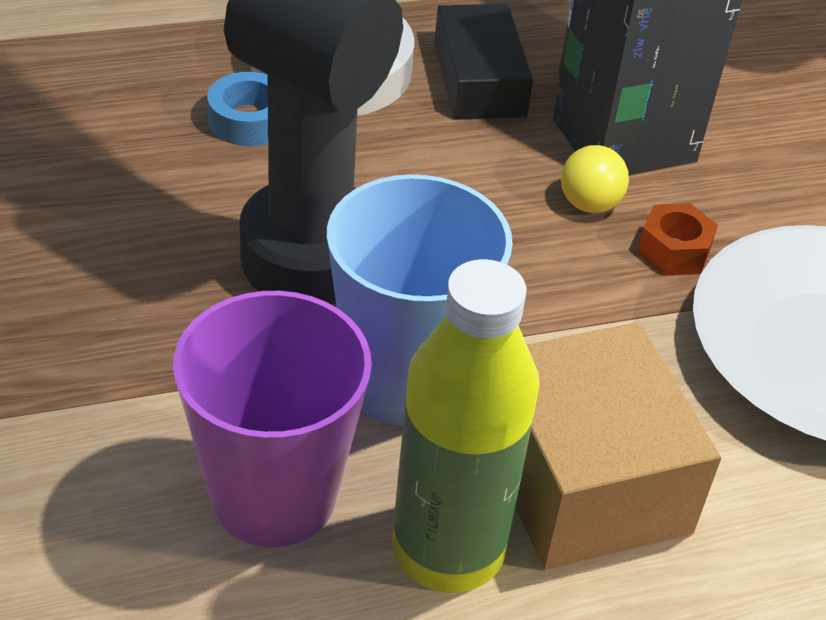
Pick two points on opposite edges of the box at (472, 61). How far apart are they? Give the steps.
Actual span ~ 5.9 cm
Edges: (439, 62), (526, 60)
Span in the image = sqrt((526 - 439)**2 + (62 - 60)**2) = 87 px
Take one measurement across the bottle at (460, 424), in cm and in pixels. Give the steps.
Actual span ~ 5.2 cm
Edges: (403, 419), (529, 432)
Span in the image = sqrt((529 - 403)**2 + (432 - 419)**2) = 127 px
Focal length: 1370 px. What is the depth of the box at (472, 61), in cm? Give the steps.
Depth = focal length * actual span / span in the image = 1370 * 5.9 / 87 = 92.9 cm
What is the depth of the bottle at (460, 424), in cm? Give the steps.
Depth = focal length * actual span / span in the image = 1370 * 5.2 / 127 = 56.1 cm
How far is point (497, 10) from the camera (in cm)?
90.8
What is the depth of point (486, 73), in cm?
85.9
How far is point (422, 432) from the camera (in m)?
0.560
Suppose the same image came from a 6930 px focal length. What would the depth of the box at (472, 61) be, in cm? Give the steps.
Depth = focal length * actual span / span in the image = 6930 * 5.9 / 87 = 470.0 cm
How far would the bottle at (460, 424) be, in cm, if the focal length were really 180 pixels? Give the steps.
Depth = focal length * actual span / span in the image = 180 * 5.2 / 127 = 7.4 cm
